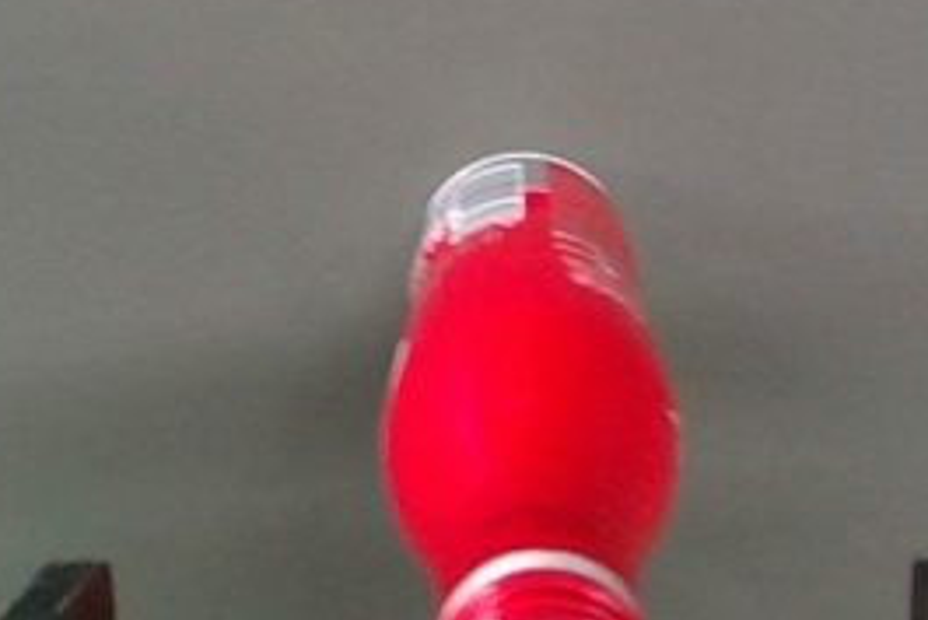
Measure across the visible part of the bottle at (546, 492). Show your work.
Actual span ≈ 4.7 cm
Edges: (390, 492), (670, 492)
Span in pixels = 670 − 390 = 280 px
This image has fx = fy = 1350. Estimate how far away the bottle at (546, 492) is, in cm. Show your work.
Depth = focal length × actual span ÷ span in pixels = 1350 × 4.7 ÷ 280 = 22.7 cm
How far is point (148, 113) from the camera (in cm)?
32.5
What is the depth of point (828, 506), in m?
0.364
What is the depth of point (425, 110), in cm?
33.0
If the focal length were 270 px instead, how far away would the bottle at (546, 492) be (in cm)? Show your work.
Depth = focal length × actual span ÷ span in pixels = 270 × 4.7 ÷ 280 = 4.5 cm
